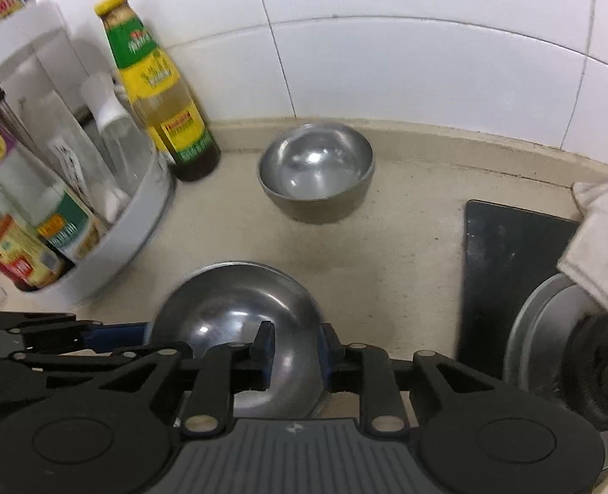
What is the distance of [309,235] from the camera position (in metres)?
0.311

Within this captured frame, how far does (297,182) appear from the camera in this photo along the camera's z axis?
1.009 ft

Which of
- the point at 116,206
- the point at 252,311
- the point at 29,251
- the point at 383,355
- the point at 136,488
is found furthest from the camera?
the point at 116,206

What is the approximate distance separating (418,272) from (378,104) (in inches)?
7.39

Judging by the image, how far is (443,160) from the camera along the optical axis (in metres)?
0.330

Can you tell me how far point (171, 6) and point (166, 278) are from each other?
1.028ft

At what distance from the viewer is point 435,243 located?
0.910ft

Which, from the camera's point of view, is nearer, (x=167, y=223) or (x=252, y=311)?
(x=252, y=311)

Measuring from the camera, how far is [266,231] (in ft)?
1.065

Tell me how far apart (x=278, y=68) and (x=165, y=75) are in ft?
0.409

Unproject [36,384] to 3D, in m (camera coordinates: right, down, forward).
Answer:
(-0.112, 0.057, 0.087)

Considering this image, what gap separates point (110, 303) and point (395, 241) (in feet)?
1.031

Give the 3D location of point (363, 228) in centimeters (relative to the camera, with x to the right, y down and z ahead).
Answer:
(5.7, -1.8, 30.3)

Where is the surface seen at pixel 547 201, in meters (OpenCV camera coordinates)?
(0.274, -0.053, 0.276)

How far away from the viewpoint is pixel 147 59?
260 millimetres

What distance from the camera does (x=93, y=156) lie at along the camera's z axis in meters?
0.284

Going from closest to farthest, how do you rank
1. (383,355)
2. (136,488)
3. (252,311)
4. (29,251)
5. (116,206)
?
(136,488), (383,355), (252,311), (29,251), (116,206)

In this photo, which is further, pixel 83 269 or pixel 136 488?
pixel 83 269

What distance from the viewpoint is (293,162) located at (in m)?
0.312

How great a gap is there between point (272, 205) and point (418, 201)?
15.7 centimetres

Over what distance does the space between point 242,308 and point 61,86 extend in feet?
1.799

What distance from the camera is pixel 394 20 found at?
230mm
